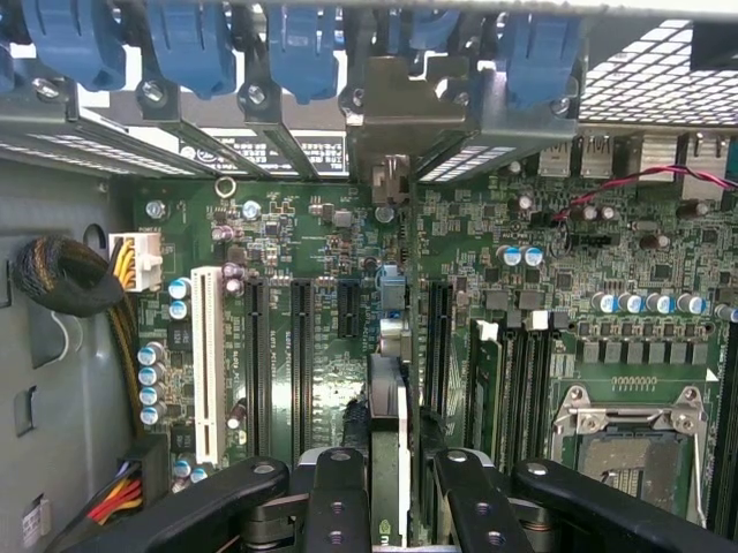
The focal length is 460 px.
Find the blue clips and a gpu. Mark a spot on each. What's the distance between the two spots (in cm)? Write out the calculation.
Blue clips: pixel (302, 45), depth ~ 7.6 cm
Gpu: pixel (389, 414), depth ~ 13.2 cm
Difference in the image plane ~ 8.0 cm
Depth difference = 13.2 - 7.6 = 5.6 cm
Distance = sqrt(difference in the image plane**2 + depth difference**2) = sqrt(8.0**2 + 5.6**2) = 9.8 cm
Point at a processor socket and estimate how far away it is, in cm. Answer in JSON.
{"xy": [630, 444], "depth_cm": 21.6}
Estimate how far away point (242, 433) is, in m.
0.209
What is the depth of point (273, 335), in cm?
20.6
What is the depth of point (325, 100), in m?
0.090
